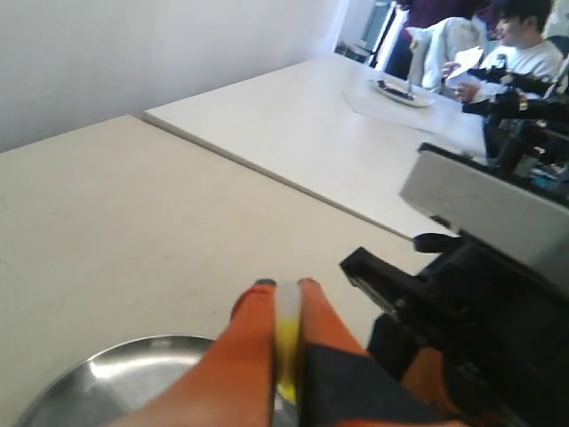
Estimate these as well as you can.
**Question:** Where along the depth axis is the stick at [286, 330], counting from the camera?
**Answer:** Approximately 95 mm.

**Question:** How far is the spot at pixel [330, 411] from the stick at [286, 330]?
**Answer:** Approximately 34 mm.

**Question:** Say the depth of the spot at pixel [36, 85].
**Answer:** Approximately 707 mm.

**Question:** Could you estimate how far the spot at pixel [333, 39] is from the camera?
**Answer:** Approximately 1937 mm.

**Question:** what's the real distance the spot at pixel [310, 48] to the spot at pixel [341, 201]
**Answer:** Approximately 1084 mm.

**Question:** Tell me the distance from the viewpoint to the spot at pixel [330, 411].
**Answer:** Approximately 62 mm.

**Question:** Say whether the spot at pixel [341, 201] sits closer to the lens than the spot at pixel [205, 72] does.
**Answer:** Yes.

